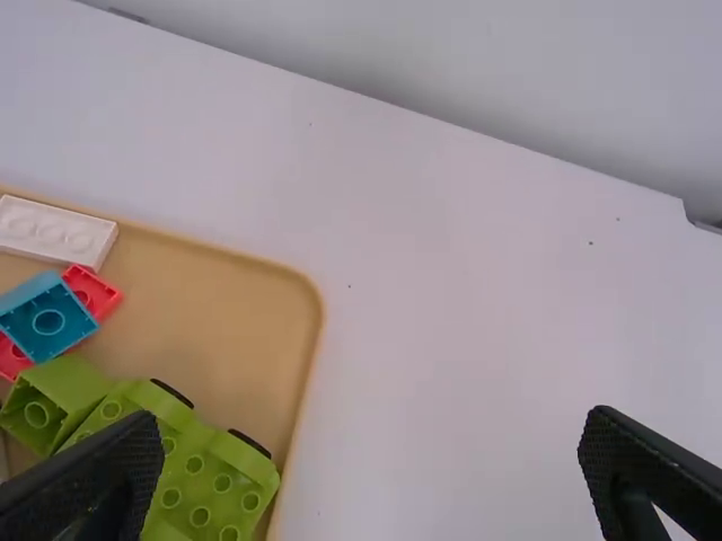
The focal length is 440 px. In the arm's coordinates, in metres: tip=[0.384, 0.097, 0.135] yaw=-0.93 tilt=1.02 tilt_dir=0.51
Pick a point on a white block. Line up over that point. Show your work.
White block: pixel (54, 232)
Spot straight below the gripper: (305, 498)
Error right in the image ≈ -0.159 m
Error up in the image ≈ 0.133 m
Image right, in the arm's axes = (cos(yaw), sin(yaw)) = (cos(-0.93), sin(-0.93)) = (0.598, -0.802)
Image up, in the arm's axes = (-sin(yaw), cos(yaw)) = (0.802, 0.598)
Move = error right · image right + error up · image up = -0.159 · (0.598, -0.802) + 0.133 · (0.802, 0.598) = (0.012, 0.207) m
New position = tip + move = (0.384, 0.097) + (0.012, 0.207) = (0.396, 0.304) m
Distance to move = √(0.012² + 0.207²) = 0.207 m
Lined up already (within 0.02 m)? 0.207 ≥ 0.02, so no
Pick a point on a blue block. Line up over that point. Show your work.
Blue block: pixel (47, 320)
Spot straight below the gripper: (305, 498)
Error right in the image ≈ -0.135 m
Error up in the image ≈ 0.072 m
Image right, in the arm's axes = (cos(yaw), sin(yaw)) = (cos(-0.93), sin(-0.93)) = (0.598, -0.802)
Image up, in the arm's axes = (-sin(yaw), cos(yaw)) = (0.802, 0.598)
Move = error right · image right + error up · image up = -0.135 · (0.598, -0.802) + 0.072 · (0.802, 0.598) = (-0.023, 0.151) m
New position = tip + move = (0.384, 0.097) + (-0.023, 0.151) = (0.361, 0.248) m
Distance to move = √((-0.023)² + 0.151²) = 0.153 m
Lined up already (within 0.02 m)? 0.153 ≥ 0.02, so no
